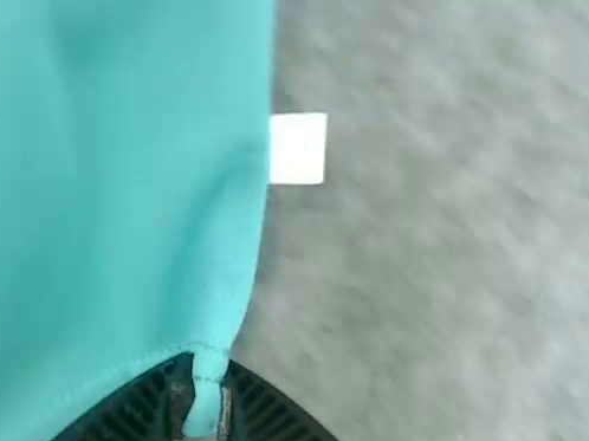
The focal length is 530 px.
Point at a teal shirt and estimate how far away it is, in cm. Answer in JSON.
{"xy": [52, 214], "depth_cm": 11.3}
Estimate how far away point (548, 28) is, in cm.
12.2
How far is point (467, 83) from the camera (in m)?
0.123
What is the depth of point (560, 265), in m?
0.143
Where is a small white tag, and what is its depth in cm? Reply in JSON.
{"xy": [296, 147], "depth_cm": 12.0}
